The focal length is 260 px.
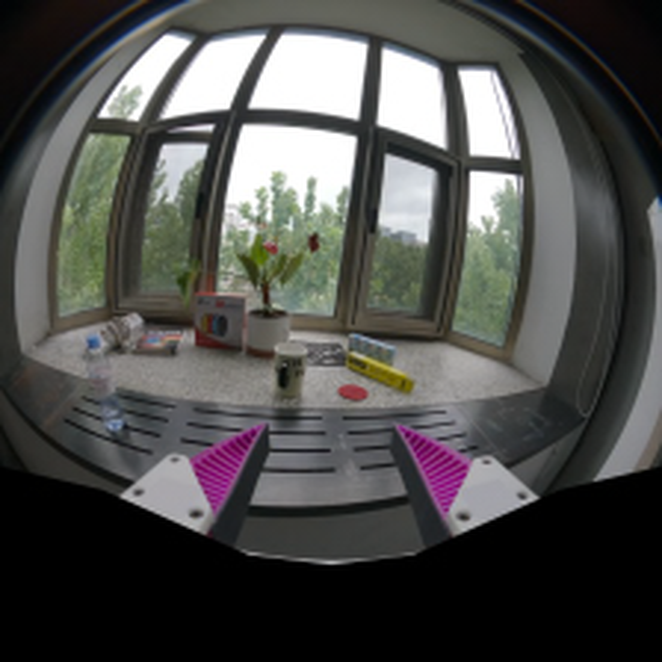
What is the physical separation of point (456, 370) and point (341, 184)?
105.5 centimetres

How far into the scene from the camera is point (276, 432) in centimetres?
53.9

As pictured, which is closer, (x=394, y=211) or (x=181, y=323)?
(x=181, y=323)

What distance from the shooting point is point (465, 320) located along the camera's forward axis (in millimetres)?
1408

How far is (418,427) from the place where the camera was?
61.1 centimetres

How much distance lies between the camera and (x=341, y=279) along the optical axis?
1.306 m

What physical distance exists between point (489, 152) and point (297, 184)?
1.187m

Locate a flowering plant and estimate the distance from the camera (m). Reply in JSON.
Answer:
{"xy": [267, 320], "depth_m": 0.887}

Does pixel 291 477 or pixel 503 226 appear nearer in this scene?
pixel 291 477

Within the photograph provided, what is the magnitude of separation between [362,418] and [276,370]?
254 millimetres

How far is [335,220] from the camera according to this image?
1.228 m

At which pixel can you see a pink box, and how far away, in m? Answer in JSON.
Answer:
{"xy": [217, 317], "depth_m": 0.921}

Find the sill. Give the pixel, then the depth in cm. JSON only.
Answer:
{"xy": [444, 362], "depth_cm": 111.1}

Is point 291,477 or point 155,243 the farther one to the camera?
point 155,243

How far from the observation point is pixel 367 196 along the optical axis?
3.678 feet

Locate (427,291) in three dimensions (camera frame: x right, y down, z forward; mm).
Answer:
(549, -224, 1406)

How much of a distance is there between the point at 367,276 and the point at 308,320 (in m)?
0.374

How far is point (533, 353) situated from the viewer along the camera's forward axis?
1014 mm

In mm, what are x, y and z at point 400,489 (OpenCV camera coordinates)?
(130, 299, 407)

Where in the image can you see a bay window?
[297, 193]

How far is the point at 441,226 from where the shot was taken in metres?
1.282
